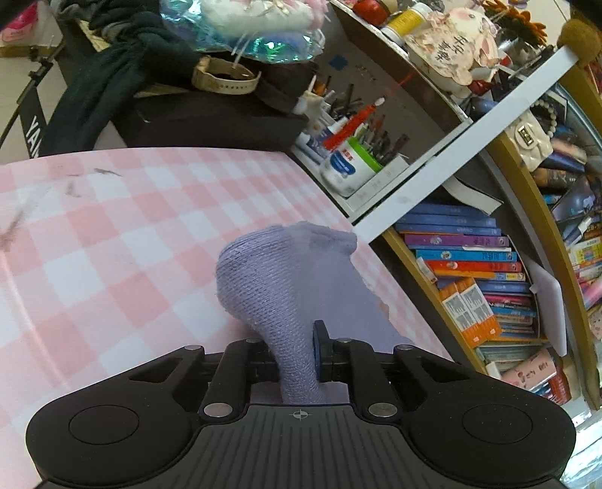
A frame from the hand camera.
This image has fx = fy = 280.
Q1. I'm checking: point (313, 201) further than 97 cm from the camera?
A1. No.

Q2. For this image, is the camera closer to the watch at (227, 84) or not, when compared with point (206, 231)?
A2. No.

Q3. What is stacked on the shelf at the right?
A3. It is a stack of books with spines of various colours.

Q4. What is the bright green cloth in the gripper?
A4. The cloth in the gripper is lavender, not bright green.

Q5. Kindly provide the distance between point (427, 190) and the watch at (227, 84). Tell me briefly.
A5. Estimated: 34.5 cm.

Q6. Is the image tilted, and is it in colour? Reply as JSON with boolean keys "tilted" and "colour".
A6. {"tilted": true, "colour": true}

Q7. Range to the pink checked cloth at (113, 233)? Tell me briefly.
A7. 13.3 cm, roughly.

